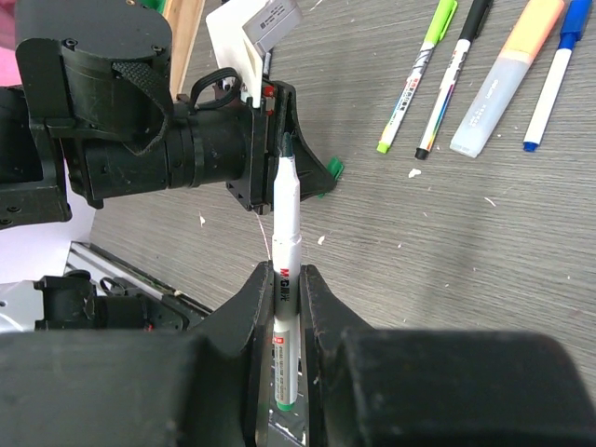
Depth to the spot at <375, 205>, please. Approximately 12.8 inches
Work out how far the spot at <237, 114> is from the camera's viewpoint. Approximately 10.4 inches
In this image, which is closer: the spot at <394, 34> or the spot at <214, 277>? The spot at <394, 34>
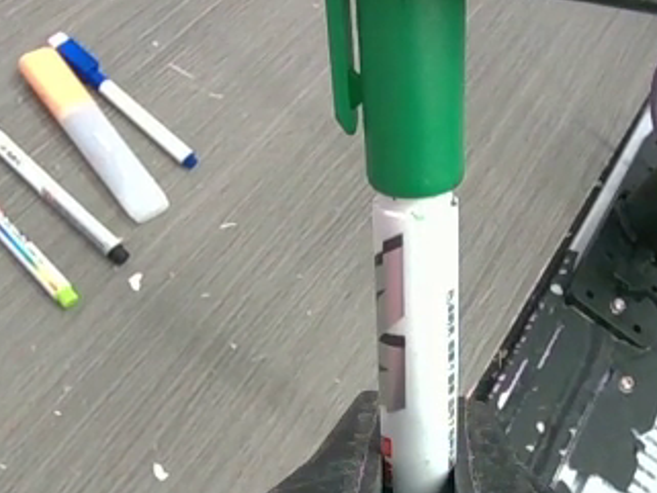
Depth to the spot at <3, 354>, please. Approximately 16.2 inches
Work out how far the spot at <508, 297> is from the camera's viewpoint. Approximately 20.2 inches
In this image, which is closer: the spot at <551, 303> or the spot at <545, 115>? The spot at <551, 303>
